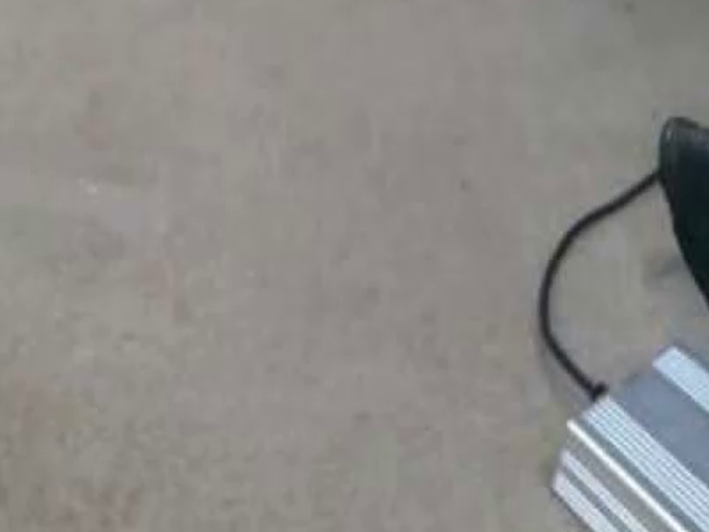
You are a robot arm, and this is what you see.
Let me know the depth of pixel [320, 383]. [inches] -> It's 24.3in away.
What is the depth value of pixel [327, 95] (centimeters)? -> Depth: 90.7cm.
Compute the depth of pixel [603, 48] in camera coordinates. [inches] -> The camera is 42.4in from pixel [603, 48].
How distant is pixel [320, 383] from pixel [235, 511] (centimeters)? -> I'd say 11.1cm.
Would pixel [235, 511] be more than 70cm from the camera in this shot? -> no
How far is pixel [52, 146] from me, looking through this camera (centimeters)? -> Estimated at 77.0cm.
